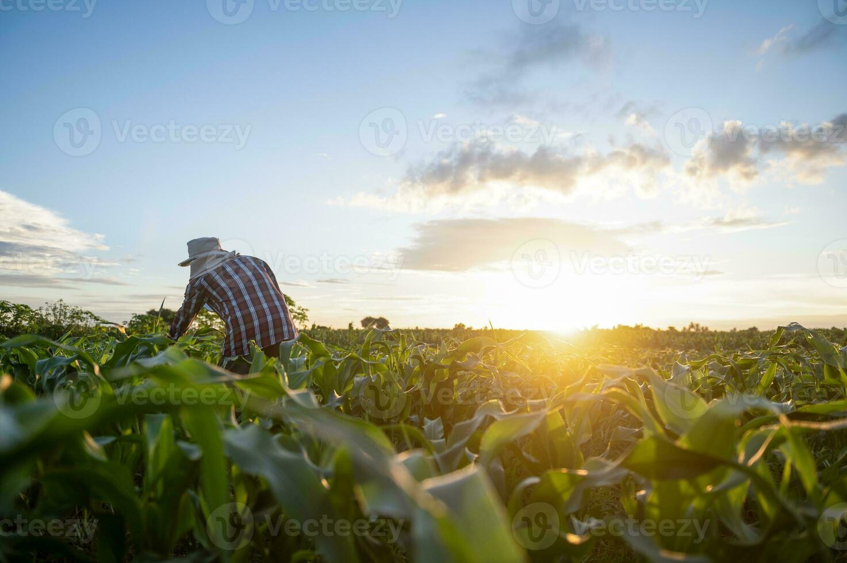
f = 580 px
The object referred to as the white hat near (206,255) is roughly 1.1 feet long.
Measured in 3D, the distance from the white hat near (206,255) to the farmer near (236,302) is 1.2 feet.
